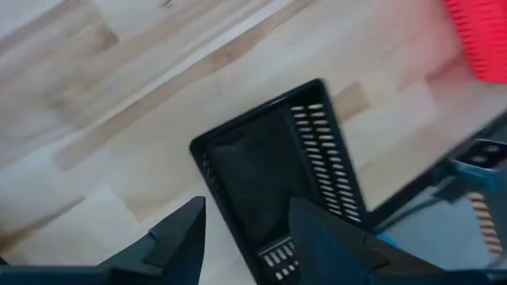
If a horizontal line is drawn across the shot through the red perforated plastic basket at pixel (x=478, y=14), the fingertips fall below it.
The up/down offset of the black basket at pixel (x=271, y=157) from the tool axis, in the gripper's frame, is 34 mm down.
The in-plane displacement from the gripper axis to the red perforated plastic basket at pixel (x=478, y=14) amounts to 221 mm to the right and 94 mm up.
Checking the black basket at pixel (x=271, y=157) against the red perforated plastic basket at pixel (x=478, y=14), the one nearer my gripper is the black basket.
